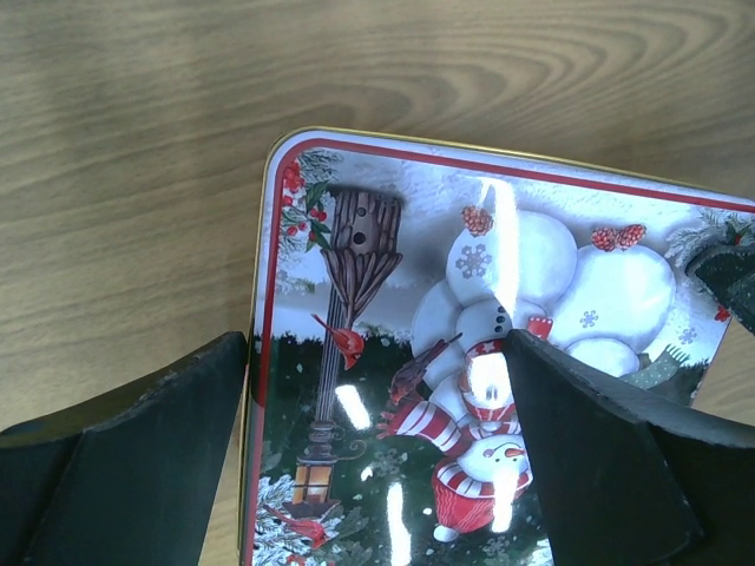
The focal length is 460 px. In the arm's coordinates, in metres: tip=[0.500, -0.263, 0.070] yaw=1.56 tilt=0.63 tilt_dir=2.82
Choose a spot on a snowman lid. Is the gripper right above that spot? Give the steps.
Snowman lid: pixel (496, 307)
Going straight down, the gripper lands at: (375, 332)
Gap right in the image ~ 0.038 m
Gap up in the image ~ 0.009 m
Image right, in the arm's axes = (cos(yaw), sin(yaw)) = (cos(1.56), sin(1.56)) = (0.011, 1.000)
Image up, in the arm's axes = (-sin(yaw), cos(yaw)) = (-1.000, 0.011)
Move = gap right * image right + gap up * image up = 0.038 * (0.011, 1.000) + 0.009 * (-1.000, 0.011) = (-0.009, 0.038) m
Goal = tip + move = (0.500, -0.263) + (-0.009, 0.038) = (0.491, -0.225) m
Length of the move = sqrt((-0.009)**2 + 0.038**2) = 0.039 m
Lined up (within 0.02 m)? 0.039 >= 0.02, so no
